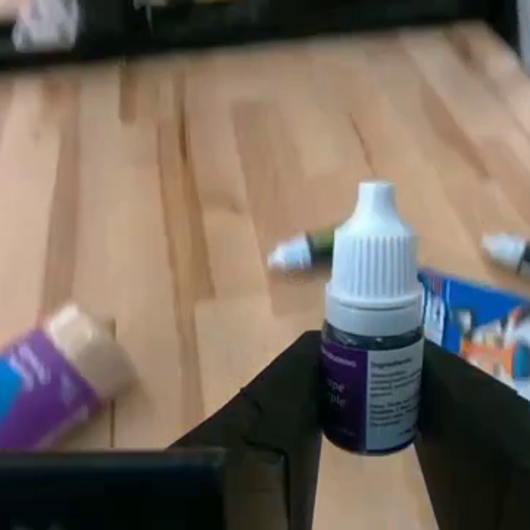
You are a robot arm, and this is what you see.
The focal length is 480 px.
Of the dropper bottle and the white cap at [373, 287], name the bigger one.

The dropper bottle, I'd say.

Ignore everything else; how wide is the white cap at [373, 287]? Use cm.

Approximately 1.4 centimeters.

is the dropper bottle over 3 centimeters wide
Yes or no?

No

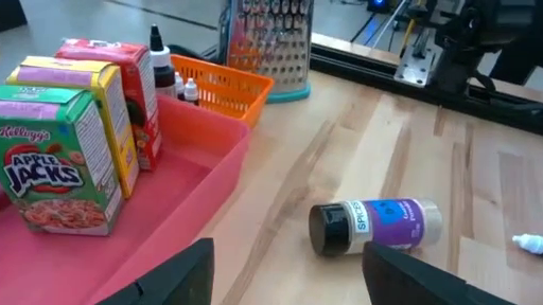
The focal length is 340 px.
Ignore everything else; how wide is the green box at [35, 125]? Use cm.

Approximately 9.1 centimeters.

